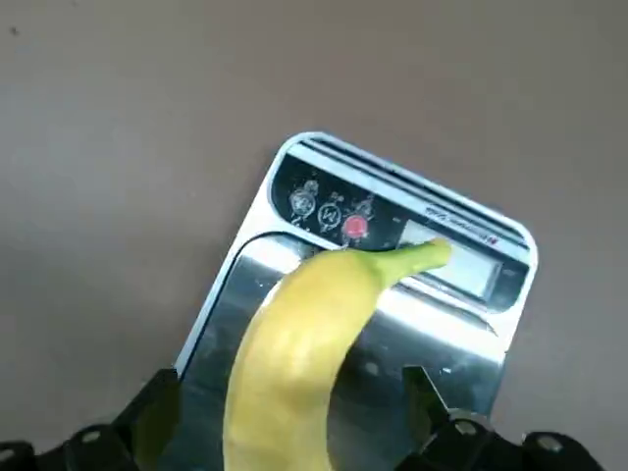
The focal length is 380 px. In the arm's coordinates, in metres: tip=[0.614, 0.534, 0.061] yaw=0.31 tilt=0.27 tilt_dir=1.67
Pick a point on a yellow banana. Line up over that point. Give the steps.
Yellow banana: at (305, 344)
Where the gripper would land: (294, 370)
Error right in the image: about 0.004 m
Error up in the image: about 0.013 m
Image right, in the arm's axes = (cos(yaw), sin(yaw)) = (cos(0.31), sin(0.31)) = (0.952, 0.305)
Image up, in the arm's axes = (-sin(yaw), cos(yaw)) = (-0.305, 0.952)
Move = error right * image right + error up * image up = 0.004 * (0.952, 0.305) + 0.013 * (-0.305, 0.952) = (0.000, 0.014) m
Goal = tip + move = (0.614, 0.534) + (0.000, 0.014) = (0.614, 0.548) m
Distance to move = sqrt(0.000^2 + 0.014^2) = 0.014 m
Already lined up (within 0.02 m)? 0.014 < 0.02, so yes
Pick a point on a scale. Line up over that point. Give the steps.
Scale: at (412, 235)
Where the gripper would land: (294, 370)
Error right in the image: about 0.061 m
Error up in the image: about 0.060 m
Image right, in the arm's axes = (cos(yaw), sin(yaw)) = (cos(0.31), sin(0.31)) = (0.952, 0.305)
Image up, in the arm's axes = (-sin(yaw), cos(yaw)) = (-0.305, 0.952)
Move = error right * image right + error up * image up = 0.061 * (0.952, 0.305) + 0.060 * (-0.305, 0.952) = (0.040, 0.076) m
Goal = tip + move = (0.614, 0.534) + (0.040, 0.076) = (0.654, 0.610) m
Distance to move = sqrt(0.040^2 + 0.076^2) = 0.086 m
Already lined up (within 0.02 m)? 0.086 >= 0.02, so no
